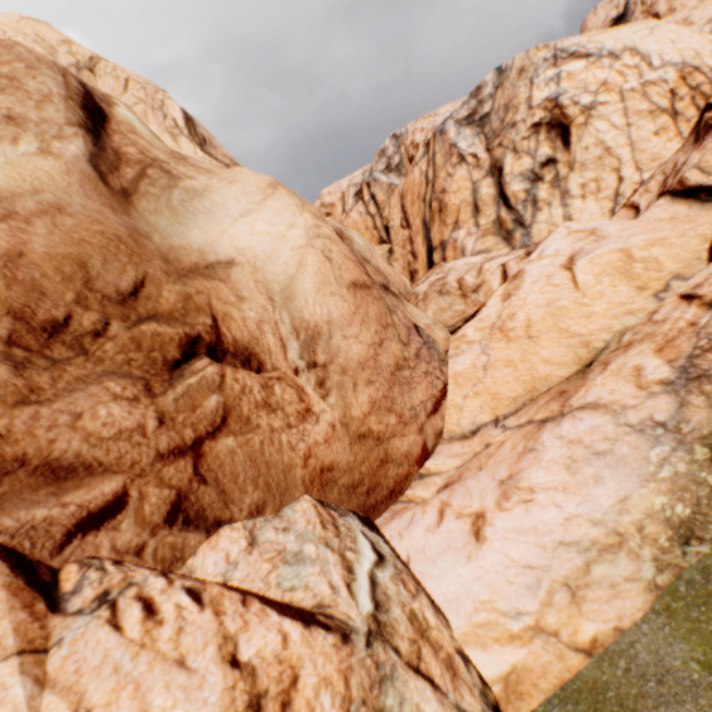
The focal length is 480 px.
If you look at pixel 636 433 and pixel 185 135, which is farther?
pixel 185 135

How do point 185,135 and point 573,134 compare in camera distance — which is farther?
point 573,134

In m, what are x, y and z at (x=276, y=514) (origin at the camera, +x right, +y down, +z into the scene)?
(-1.22, 2.48, 7.81)

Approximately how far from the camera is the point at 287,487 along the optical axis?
7.98m

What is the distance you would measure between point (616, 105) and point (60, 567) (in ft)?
83.6

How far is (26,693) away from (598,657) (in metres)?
6.75

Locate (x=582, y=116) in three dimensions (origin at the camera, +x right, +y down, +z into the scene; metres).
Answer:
(10.79, -11.43, 21.51)

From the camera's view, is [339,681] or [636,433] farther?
[636,433]

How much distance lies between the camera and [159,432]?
666 centimetres

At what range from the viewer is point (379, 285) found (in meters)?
13.2

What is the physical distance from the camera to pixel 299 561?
22.7 feet

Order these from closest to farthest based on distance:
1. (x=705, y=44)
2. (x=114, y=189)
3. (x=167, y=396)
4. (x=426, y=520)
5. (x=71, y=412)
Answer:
(x=71, y=412)
(x=167, y=396)
(x=114, y=189)
(x=426, y=520)
(x=705, y=44)

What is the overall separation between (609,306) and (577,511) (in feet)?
18.7

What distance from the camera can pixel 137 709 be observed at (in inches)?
177

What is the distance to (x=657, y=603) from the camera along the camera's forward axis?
7015mm

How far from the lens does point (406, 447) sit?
1035cm

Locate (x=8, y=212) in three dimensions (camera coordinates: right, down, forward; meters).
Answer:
(-4.48, -1.89, 6.51)

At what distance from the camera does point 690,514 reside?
7.43m

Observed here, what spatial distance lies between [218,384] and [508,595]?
5.26 m

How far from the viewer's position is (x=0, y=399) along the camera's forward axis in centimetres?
571

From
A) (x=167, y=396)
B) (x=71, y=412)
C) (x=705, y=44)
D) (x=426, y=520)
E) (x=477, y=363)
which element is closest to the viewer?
(x=71, y=412)

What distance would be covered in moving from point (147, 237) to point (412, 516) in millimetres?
6808

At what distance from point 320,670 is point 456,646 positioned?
92.1 inches
